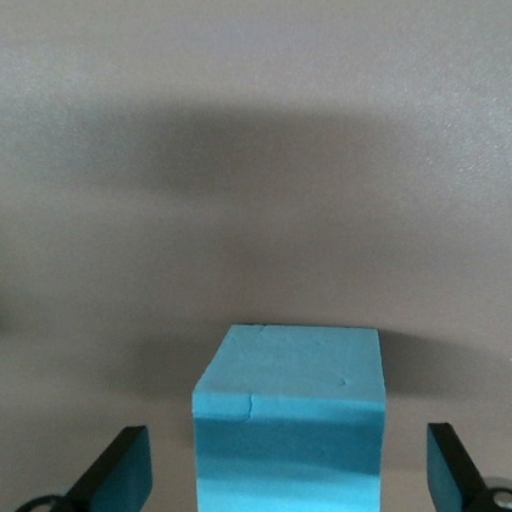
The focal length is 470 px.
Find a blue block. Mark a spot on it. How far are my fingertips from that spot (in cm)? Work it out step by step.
Where the fingertips would meet: at (290, 430), depth ≈ 16.4 cm
Blue block: at (289, 398), depth ≈ 14.5 cm
Ahead = object depth − fingertip depth = 14.5 − 16.4 = -1.9 cm
Right of the fingertips ≈ 0.1 cm
Down from the fingertips ≈ -1.7 cm
Total distance = √(ahead² + right² + down²) = √((-1.9)² + 0.1² + (-1.7)²) = 2.6 cm
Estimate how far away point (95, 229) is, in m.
0.197
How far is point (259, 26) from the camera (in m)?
0.172
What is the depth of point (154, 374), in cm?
21.2
